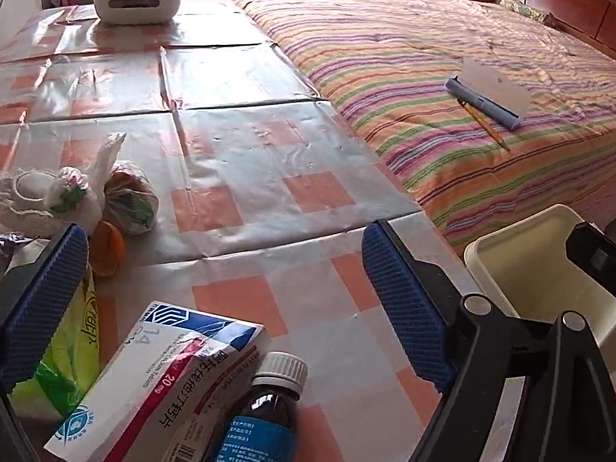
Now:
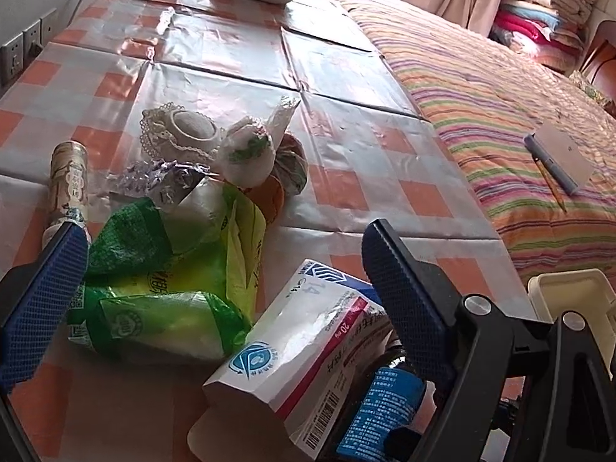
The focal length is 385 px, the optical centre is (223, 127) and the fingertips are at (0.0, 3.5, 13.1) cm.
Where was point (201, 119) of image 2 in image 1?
[40, 178]
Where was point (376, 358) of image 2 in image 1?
[238, 403]
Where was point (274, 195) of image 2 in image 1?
[106, 241]
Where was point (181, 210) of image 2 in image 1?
[8, 279]
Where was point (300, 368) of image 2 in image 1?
[112, 432]
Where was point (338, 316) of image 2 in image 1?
[160, 368]
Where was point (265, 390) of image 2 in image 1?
[76, 457]
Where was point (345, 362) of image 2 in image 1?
[198, 410]
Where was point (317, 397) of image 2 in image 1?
[159, 453]
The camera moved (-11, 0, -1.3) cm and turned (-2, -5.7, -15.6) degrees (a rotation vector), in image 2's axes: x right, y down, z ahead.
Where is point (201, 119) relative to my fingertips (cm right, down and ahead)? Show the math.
Same point in image 1: (40, 178)
Lens distortion: too large to triangulate
Estimated depth ~ 32.9 cm
Right of the camera = (x - centre x) * depth / focal length = (201 - 223) * 32.9 / 385 = -1.9 cm
Down from the camera = (y - centre y) * depth / focal length = (119 - 127) * 32.9 / 385 = -0.7 cm
Offset = (right, down, depth) - fingertips = (-1.9, -0.7, 32.9) - (0.0, 3.5, 13.1) = (-1.9, -4.2, 19.8) cm
Is that point where the fingertips would close? no
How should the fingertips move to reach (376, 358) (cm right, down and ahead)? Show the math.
Same point in image 1: (238, 403)
Lens distortion: too large to triangulate
Estimated depth ~ 19.1 cm
Right of the camera ~ 9.4 cm
Down from the camera ~ 14.1 cm
Offset = (right, down, depth) - fingertips = (9.4, 14.1, 19.1) - (0.0, 3.5, 13.1) = (9.4, 10.6, 6.0) cm
Is that point where the fingertips would close? no
